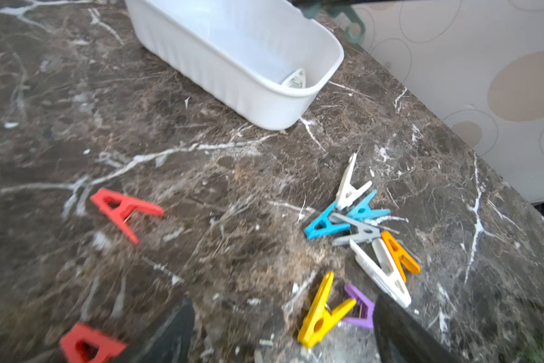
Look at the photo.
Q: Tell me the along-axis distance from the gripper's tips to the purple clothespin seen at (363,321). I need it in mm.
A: 45 mm or so.
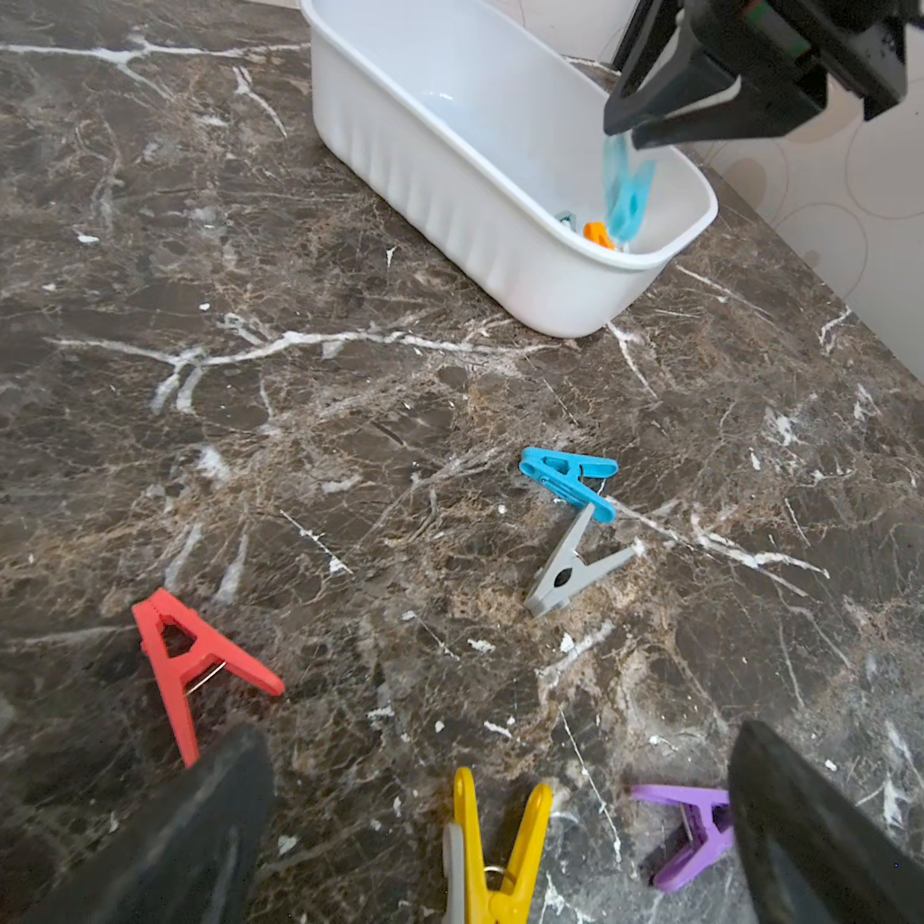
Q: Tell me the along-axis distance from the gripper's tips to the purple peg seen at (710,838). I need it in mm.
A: 40 mm or so.
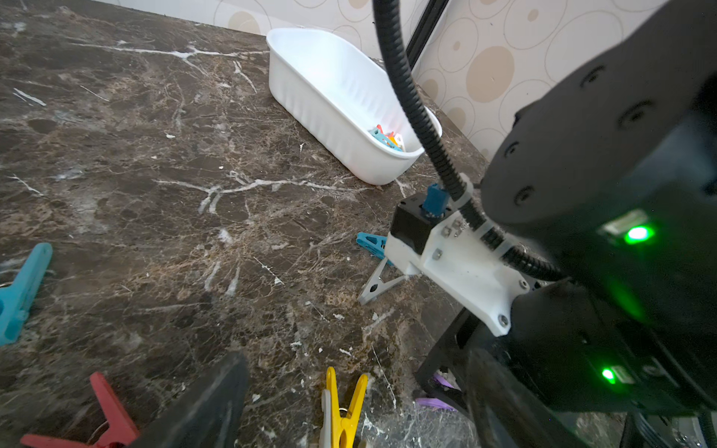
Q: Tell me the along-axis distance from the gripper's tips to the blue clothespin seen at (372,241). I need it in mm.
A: 177 mm or so.
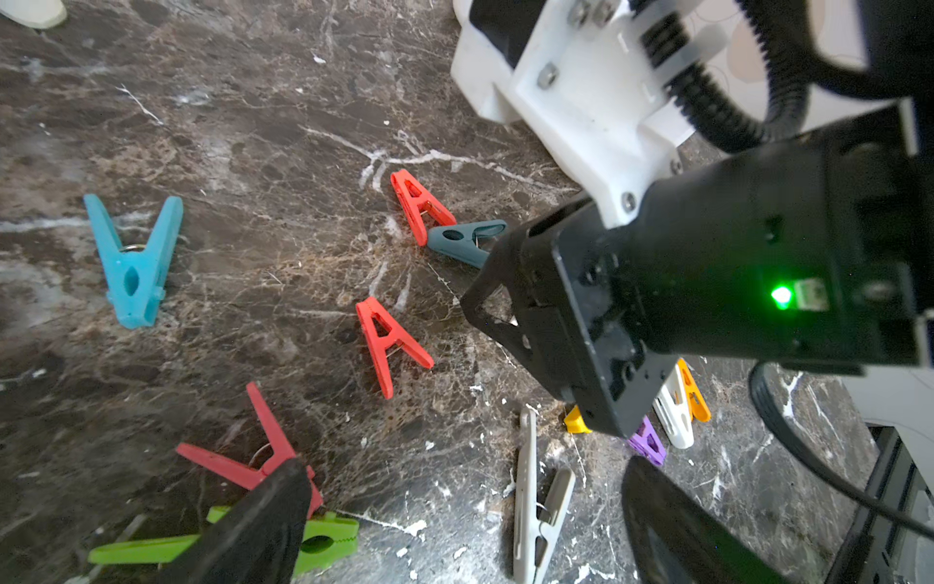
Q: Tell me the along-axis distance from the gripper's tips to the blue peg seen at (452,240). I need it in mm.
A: 139 mm or so.
